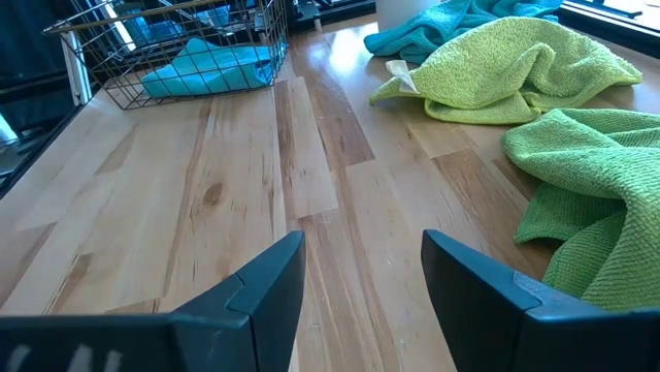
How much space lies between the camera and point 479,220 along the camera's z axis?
0.768 feet

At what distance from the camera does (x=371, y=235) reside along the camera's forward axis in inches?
9.52

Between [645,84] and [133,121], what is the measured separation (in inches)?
24.03

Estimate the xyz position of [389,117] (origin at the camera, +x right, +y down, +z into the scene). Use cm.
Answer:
(5.8, -7.5, 36.0)

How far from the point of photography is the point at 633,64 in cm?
35.6

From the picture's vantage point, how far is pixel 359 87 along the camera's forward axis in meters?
0.43

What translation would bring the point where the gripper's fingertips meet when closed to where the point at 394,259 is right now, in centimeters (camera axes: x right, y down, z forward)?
(2.9, 3.0, 11.3)

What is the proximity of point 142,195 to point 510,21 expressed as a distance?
42.7 centimetres

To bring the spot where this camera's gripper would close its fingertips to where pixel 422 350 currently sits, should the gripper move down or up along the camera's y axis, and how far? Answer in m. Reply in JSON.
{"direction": "down", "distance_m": 0.068}

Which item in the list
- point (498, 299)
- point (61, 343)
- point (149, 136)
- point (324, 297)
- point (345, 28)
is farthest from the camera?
point (345, 28)

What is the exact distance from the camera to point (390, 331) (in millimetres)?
187

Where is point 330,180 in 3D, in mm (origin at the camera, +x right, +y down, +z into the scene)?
(-4, -6, 297)

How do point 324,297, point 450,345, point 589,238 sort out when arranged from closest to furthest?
point 450,345 → point 589,238 → point 324,297

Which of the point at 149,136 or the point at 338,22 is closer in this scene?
the point at 149,136

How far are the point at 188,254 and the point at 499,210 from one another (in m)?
0.24

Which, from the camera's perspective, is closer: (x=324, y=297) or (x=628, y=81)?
(x=324, y=297)

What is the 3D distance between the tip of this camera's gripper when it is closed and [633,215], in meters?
0.13

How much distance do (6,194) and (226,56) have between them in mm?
324

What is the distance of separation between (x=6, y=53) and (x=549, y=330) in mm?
3726

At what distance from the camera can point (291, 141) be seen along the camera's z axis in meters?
0.36

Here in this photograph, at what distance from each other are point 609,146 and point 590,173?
0.06m

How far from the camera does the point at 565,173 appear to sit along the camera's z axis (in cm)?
19.7

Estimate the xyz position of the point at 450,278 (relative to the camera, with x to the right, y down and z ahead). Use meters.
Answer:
(0.029, 0.023, 0.085)

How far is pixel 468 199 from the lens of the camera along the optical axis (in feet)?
0.82

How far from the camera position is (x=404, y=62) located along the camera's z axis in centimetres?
43.9

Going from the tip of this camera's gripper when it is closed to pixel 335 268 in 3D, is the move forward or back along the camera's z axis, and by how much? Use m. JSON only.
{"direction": "forward", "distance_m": 0.117}

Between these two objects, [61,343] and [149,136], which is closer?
[61,343]
